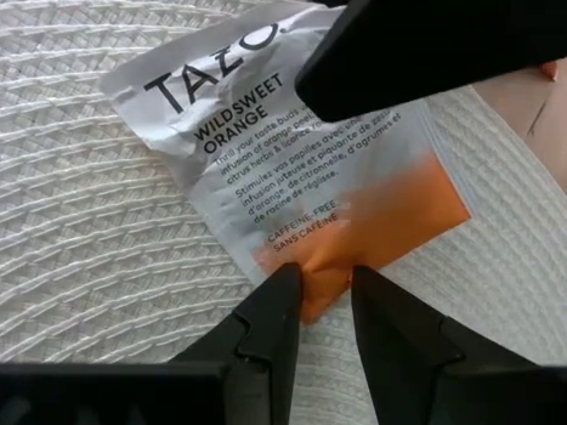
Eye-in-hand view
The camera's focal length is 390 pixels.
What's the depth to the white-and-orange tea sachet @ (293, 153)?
about 3.6 in
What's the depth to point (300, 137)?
about 3.6 in
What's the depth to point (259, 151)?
about 3.6 in
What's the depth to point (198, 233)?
about 3.6 in
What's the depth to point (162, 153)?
about 3.5 in
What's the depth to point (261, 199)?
about 3.6 in
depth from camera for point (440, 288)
about 4.5 in
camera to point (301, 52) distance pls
about 3.6 in
